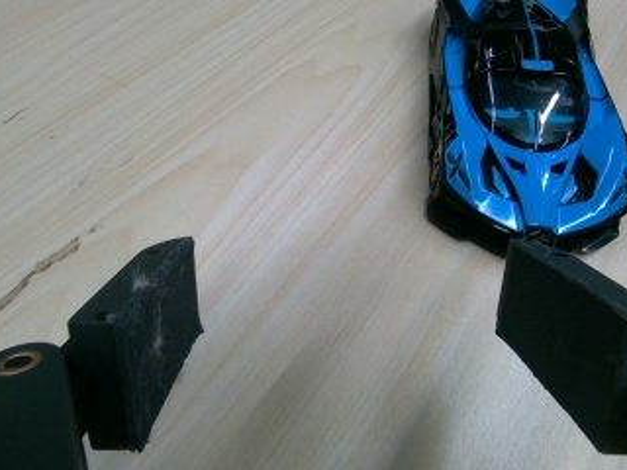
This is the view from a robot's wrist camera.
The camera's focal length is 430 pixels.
- Give me the range from the camera to the point at (285, 275).
A. 0.15 m
B. 0.10 m
C. 0.07 m
- A. 0.15 m
- depth of the point at (416, 20)
A. 0.66 m
B. 0.39 m
C. 0.23 m
- C. 0.23 m
- Estimate the distance from the camera to the point at (312, 224).
A. 0.03 m
B. 0.09 m
C. 0.05 m
D. 0.16 m
- D. 0.16 m
- Find the distance between the point at (561, 22) and the camera.
A. 0.37 m
B. 0.18 m
- B. 0.18 m
- From where the camera stands, is the point at (175, 288) or the point at (132, 239) closer?
A. the point at (175, 288)
B. the point at (132, 239)
- A. the point at (175, 288)
- From the camera, how far is the point at (588, 335)?
A. 0.07 m
B. 0.10 m
C. 0.05 m
- A. 0.07 m
